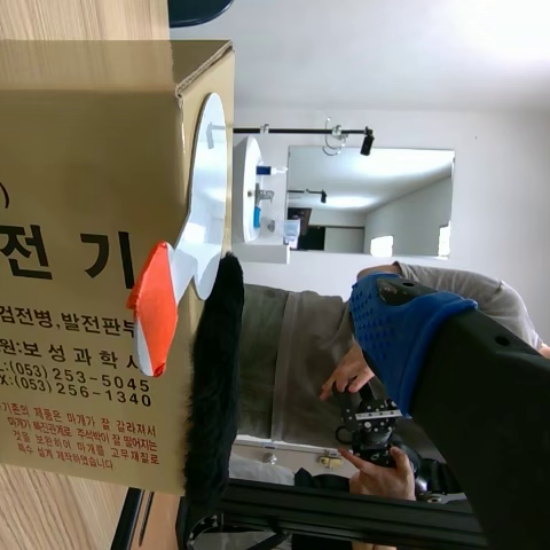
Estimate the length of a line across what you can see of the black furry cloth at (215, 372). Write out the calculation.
Physical size ~ 10.4 cm
Opposite edges: (207, 508), (222, 259)
Size in pixels = sqrt((222 - 207)**2 + (508 - 259)**2) = 249 px
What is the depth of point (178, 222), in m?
0.13
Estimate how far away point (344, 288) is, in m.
2.42
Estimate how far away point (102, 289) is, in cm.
14.2
